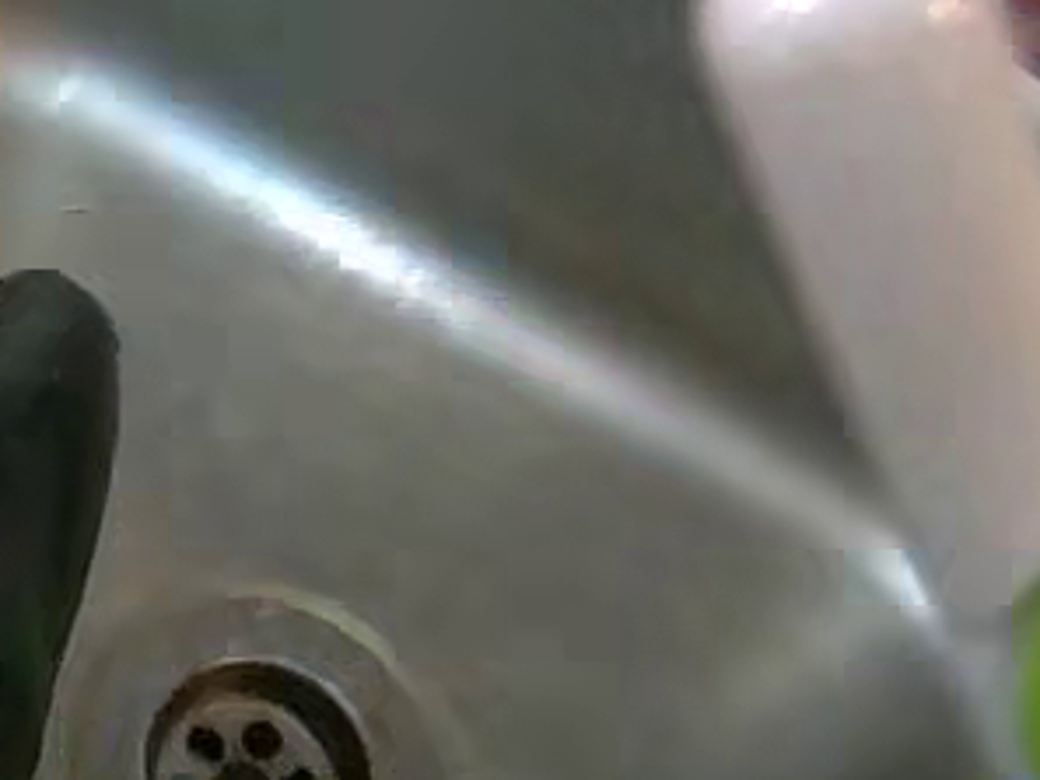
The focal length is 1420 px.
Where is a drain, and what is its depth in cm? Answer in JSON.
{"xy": [260, 774], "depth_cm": 31.5}
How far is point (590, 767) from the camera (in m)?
0.34
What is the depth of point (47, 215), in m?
0.36
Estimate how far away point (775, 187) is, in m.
0.09
